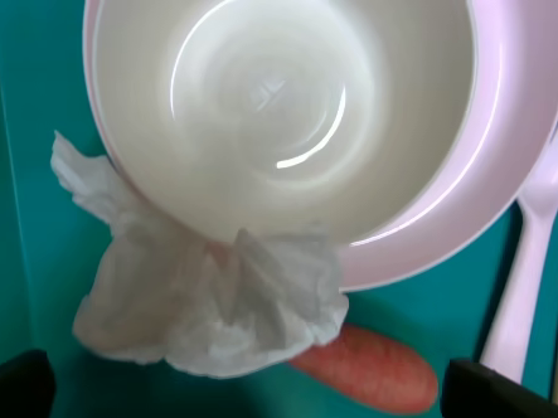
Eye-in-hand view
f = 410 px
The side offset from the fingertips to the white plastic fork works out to 5 inches to the right.
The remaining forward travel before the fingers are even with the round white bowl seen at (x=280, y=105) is 4 inches.
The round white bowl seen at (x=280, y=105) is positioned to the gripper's right.
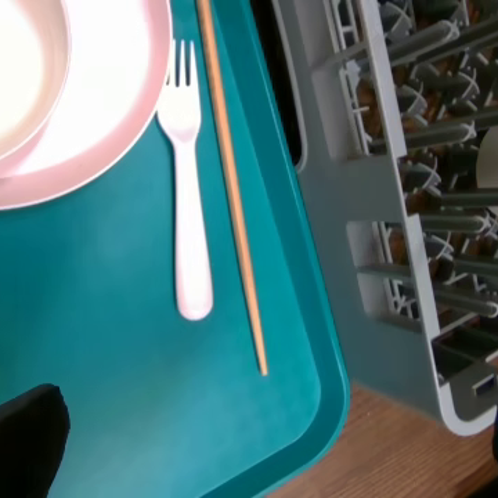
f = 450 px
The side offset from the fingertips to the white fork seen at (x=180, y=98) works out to 2 inches to the left.
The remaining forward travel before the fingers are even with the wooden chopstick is 9 inches.
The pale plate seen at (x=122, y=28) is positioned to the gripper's left.
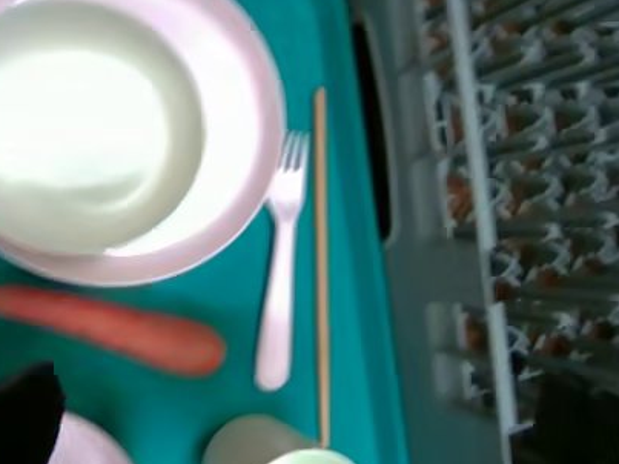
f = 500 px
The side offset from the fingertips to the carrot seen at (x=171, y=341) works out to 3 inches to the left.
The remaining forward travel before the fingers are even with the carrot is 5 inches.
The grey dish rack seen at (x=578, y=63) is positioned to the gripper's right.
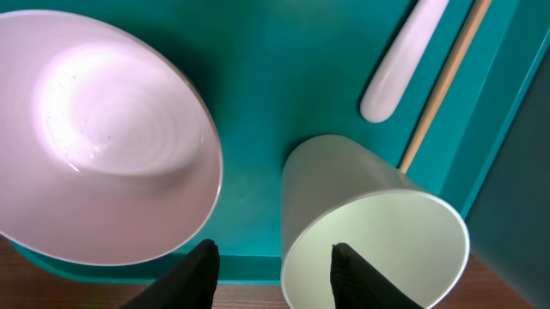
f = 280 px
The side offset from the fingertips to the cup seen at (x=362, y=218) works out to 2 inches to the right.
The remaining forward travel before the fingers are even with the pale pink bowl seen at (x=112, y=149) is 3 inches.
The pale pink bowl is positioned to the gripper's left.
